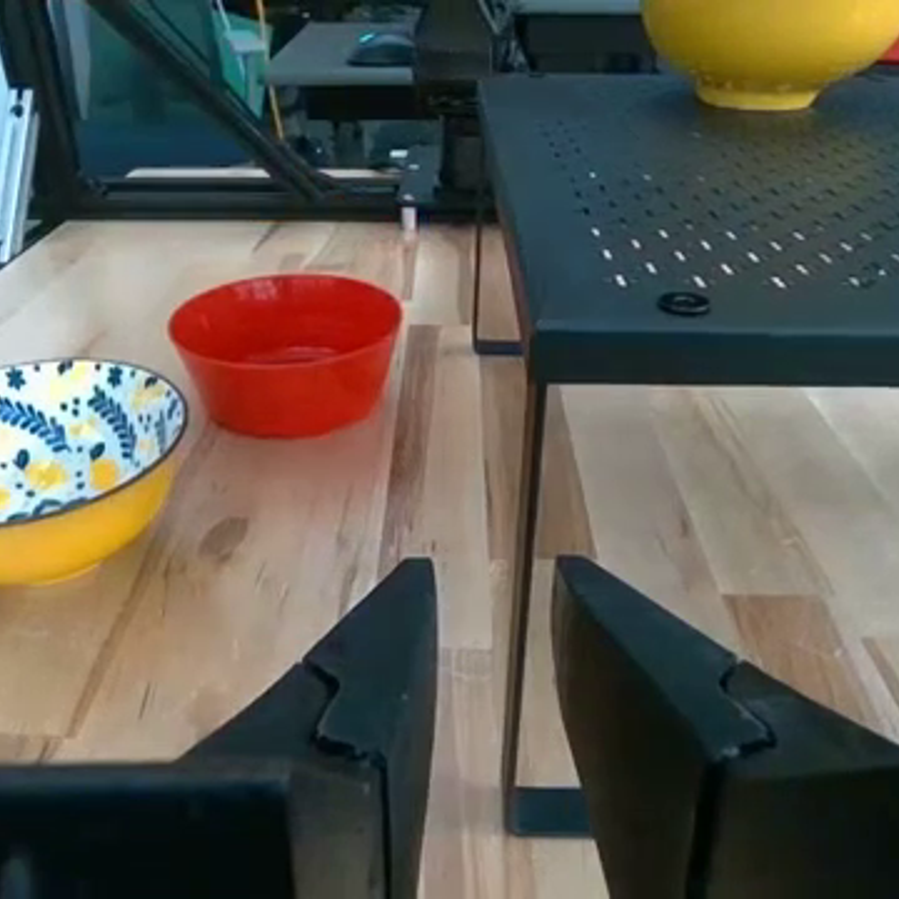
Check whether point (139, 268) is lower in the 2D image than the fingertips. No.
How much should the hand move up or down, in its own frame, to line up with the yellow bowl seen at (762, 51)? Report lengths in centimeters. 9.2 centimeters up.
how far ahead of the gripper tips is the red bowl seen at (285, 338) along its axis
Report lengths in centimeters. 36.4 centimeters.
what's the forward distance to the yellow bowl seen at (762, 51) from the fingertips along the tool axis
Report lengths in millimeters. 251 millimeters.
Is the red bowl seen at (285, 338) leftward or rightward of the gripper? Left.
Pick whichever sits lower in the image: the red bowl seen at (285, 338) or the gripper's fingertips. The gripper's fingertips.
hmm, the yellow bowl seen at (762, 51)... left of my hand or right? Right.
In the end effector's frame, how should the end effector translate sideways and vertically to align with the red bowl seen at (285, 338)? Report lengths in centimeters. 8.9 centimeters left, then 4.6 centimeters down.
